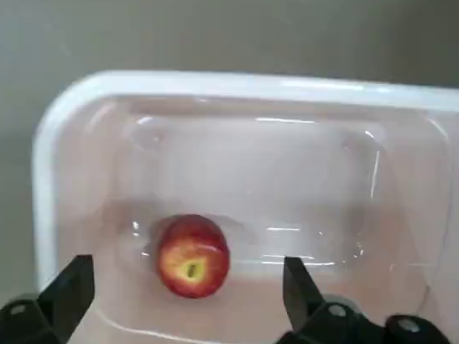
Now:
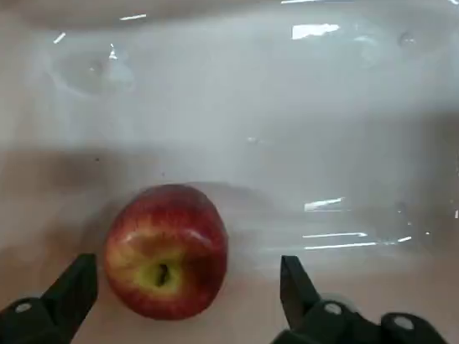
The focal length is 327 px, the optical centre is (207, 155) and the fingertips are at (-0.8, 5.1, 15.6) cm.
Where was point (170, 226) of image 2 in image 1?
[201, 243]
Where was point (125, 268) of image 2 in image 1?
[171, 265]
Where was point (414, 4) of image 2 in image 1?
[348, 131]
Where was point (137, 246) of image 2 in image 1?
[179, 253]
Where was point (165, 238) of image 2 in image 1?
[197, 250]
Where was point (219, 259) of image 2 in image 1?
[225, 264]
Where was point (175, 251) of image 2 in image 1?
[202, 257]
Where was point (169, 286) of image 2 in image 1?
[196, 278]
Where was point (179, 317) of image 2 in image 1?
[199, 297]
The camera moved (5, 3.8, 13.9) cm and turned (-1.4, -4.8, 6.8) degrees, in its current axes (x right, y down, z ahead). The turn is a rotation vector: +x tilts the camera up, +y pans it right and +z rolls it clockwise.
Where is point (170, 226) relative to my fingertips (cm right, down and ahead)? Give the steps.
Match in image 1: (201, 243)
Lens distortion: small
Without the rotation = (201, 243) rotated by (1.4, 4.8, -6.8) degrees = (238, 233)
Shift in x = 238 - 170 = 68 px
Pixels from centre = 238 - 207 = 31 px
Depth = (focal length * move right - pixels from centre * move ahead) / shift = (327 * 5 - 31 * 13.9) / 68 = (1635 - 430.9) / 68 = 1204.1 / 68 = 17.7 cm
Right of the camera = (x - centre x) * depth / focal length = (170 - 207) * 17.7 / 327 = -2.0 cm
Down from the camera = (y - centre y) * depth / focal length = (226 - 155) * 17.7 / 327 = 3.8 cm
From the fingertips = (right, down, depth) - fingertips = (-2.0, 3.8, 17.7) - (-0.8, 5.1, 15.6) = (-1.2, -1.3, 2.1) cm
Is that point where the fingertips would close? no
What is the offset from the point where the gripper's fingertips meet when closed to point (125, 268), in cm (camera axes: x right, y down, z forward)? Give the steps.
Match in image 1: (171, 265)
Lens distortion: small
Without the rotation = (171, 265) rotated by (1.4, 4.8, -6.8) degrees = (211, 258)
Shift in x = 211 - 125 = 86 px
Pixels from centre = 211 - 207 = 4 px
Depth = (focal length * move right - pixels from centre * move ahead) / shift = (327 * 5 - 4 * 13.9) / 86 = (1635 - 55.6) / 86 = 1579.4 / 86 = 18.4 cm
Right of the camera = (x - centre x) * depth / focal length = (125 - 207) * 18.4 / 327 = -4.6 cm
Down from the camera = (y - centre y) * depth / focal length = (268 - 155) * 18.4 / 327 = 6.4 cm
From the fingertips = (right, down, depth) - fingertips = (-4.6, 6.4, 18.4) - (-0.8, 5.1, 15.6) = (-3.8, 1.3, 2.8) cm
Is that point where the fingertips would close? no
